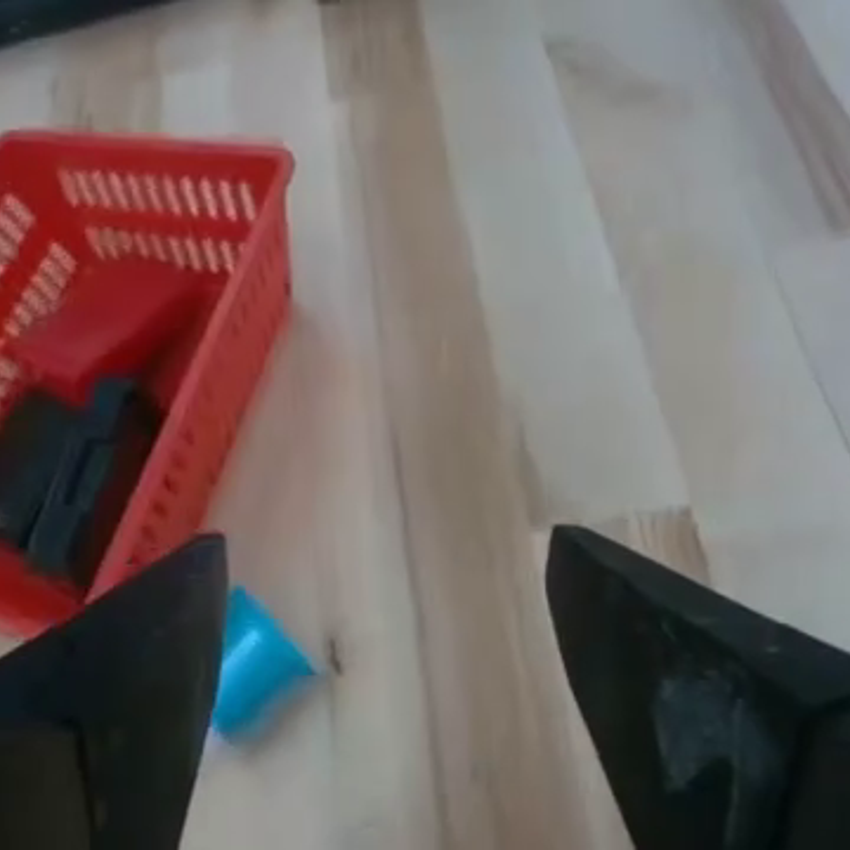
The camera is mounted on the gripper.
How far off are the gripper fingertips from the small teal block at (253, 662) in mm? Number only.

98

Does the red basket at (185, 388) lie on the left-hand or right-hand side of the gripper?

left

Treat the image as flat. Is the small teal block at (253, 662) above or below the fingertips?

Below

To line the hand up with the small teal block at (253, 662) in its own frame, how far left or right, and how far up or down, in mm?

left: 29, down: 66

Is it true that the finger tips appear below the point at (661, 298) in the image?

Yes

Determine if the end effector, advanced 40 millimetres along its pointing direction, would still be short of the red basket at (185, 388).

Yes

